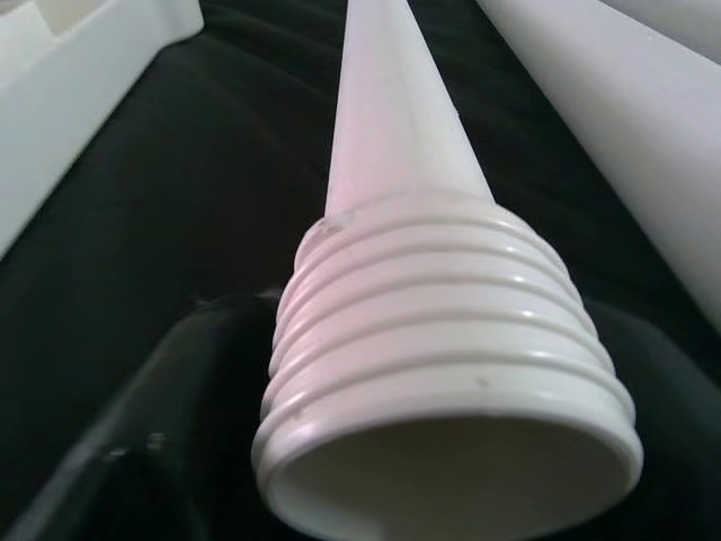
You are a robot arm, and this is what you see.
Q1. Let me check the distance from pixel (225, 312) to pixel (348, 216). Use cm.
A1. 2.4 centimetres

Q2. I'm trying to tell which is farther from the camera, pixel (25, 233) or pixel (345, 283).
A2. Pixel (25, 233)

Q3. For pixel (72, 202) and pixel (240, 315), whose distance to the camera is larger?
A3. Pixel (72, 202)

